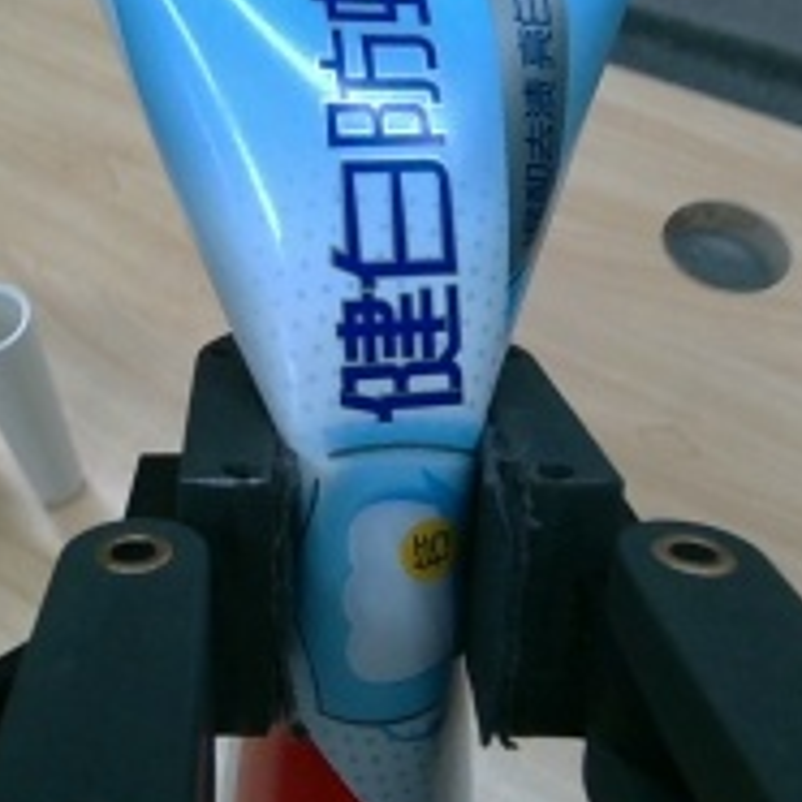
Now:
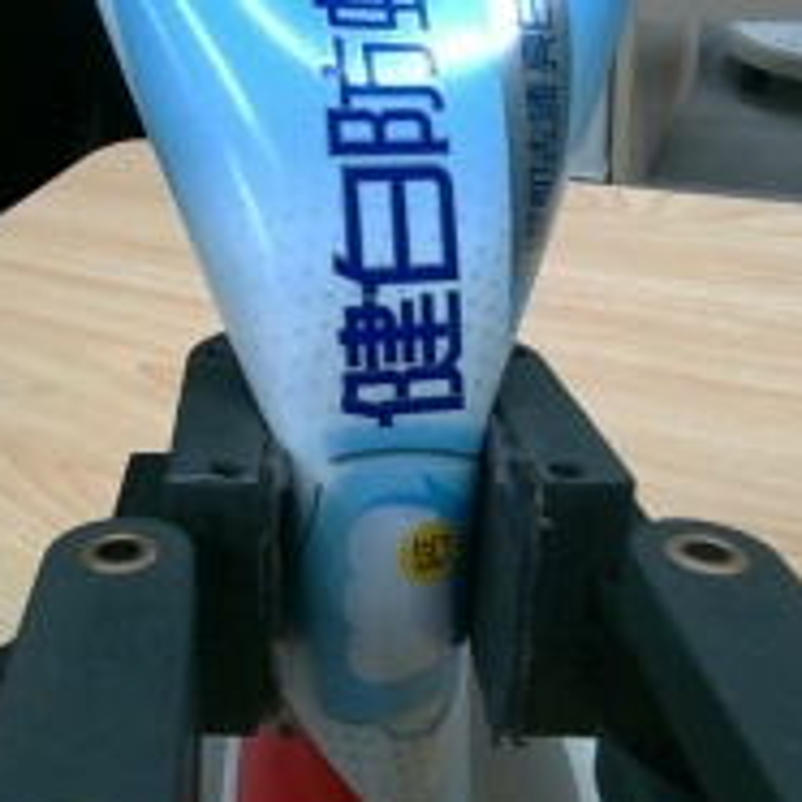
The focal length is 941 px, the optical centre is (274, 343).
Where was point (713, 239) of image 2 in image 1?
hidden
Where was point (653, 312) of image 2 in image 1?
hidden
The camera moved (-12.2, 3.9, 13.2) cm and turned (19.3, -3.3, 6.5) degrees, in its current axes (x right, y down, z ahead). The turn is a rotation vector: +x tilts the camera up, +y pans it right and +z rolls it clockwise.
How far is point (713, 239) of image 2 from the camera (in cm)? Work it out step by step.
Match in image 1: hidden, so can't triangulate
Estimated depth ≈ 36.7 cm
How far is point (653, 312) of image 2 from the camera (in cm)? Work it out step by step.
Match in image 1: hidden, so can't triangulate
Estimated depth ≈ 33.5 cm
